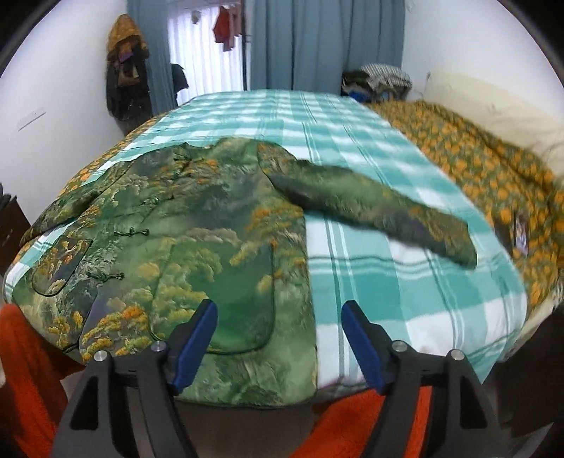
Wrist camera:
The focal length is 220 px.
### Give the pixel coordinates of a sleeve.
(381, 215)

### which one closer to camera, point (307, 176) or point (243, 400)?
point (243, 400)

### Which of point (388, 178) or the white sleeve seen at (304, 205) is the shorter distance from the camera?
can't see any white sleeve

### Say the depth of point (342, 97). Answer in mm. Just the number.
1268

